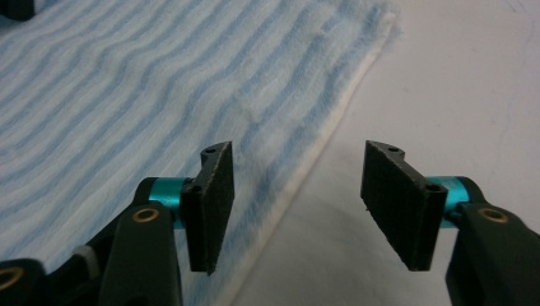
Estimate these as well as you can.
How far off is the surface at 54,58 from whoever took this picture?
It's about 180 mm away.

Figure out the depth difference between the towel at 127,82 and the closer surface at 502,273
That's about 112 mm.

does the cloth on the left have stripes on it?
yes, it has blue and white stripes.

Distance of the surface at 75,175 from the lens?
It's 136 mm away.

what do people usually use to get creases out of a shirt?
an iron

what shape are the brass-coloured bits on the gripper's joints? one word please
round

Is the surface at 228,232 further back in the scene than the surface at 280,58? Yes or no?
No

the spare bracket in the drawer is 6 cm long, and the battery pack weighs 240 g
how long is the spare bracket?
the spare bracket is 6 cm long.

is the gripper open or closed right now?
it's open

